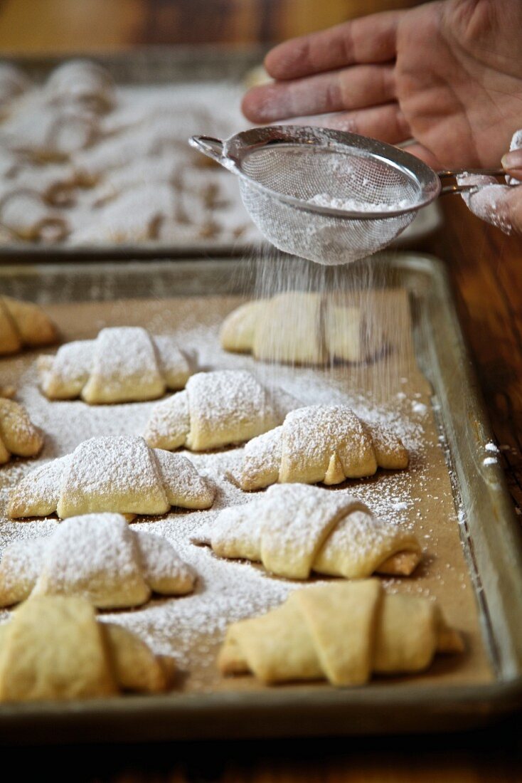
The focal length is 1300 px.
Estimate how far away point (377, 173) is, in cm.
50.6
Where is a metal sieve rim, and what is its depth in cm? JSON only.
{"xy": [318, 137], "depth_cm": 51.4}
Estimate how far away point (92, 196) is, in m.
0.751
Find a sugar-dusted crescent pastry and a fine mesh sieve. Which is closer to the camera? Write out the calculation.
Sugar-dusted crescent pastry: at (341, 635), depth ~ 38.9 cm
Fine mesh sieve: at (326, 174), depth ~ 52.0 cm
Comparison: 38.9 < 52.0
Answer: sugar-dusted crescent pastry
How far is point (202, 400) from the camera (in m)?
0.514
